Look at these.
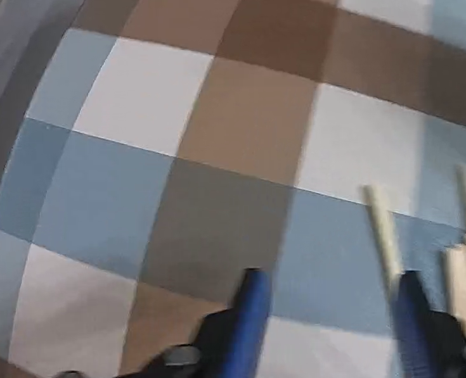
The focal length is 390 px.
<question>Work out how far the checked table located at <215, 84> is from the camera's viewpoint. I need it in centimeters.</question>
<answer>18.9</answer>
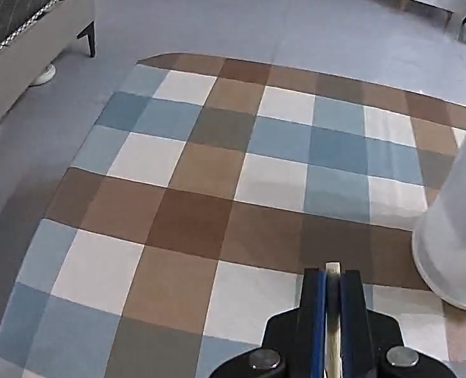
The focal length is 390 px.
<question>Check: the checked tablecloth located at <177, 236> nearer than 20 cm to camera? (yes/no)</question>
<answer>No</answer>
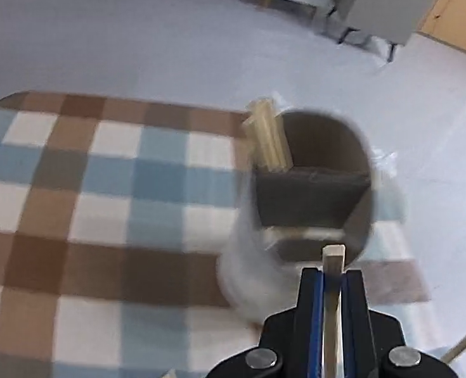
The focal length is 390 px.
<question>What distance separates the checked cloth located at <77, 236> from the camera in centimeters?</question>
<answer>37.9</answer>
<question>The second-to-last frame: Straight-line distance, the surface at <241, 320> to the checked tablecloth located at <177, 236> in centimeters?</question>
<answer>8.6</answer>
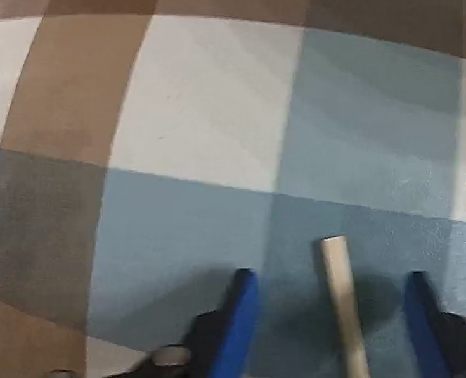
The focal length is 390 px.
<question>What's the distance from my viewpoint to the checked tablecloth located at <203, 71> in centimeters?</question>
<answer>13.8</answer>
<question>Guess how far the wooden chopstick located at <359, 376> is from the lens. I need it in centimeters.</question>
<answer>11.3</answer>
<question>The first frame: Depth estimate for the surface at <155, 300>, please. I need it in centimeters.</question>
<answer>15.9</answer>
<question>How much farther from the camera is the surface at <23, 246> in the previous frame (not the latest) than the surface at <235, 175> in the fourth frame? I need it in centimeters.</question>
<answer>22.3</answer>
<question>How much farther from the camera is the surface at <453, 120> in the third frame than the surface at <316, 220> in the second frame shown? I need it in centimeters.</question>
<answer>121.4</answer>
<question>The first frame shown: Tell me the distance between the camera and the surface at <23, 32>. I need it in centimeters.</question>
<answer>61.9</answer>
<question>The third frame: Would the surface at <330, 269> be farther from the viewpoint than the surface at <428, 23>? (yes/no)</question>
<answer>No</answer>
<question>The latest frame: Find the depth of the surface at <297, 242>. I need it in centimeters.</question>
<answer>12.5</answer>
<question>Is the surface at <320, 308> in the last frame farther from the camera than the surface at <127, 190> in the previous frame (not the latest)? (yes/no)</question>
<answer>No</answer>
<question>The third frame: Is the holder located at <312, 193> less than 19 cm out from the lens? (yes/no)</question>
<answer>No</answer>
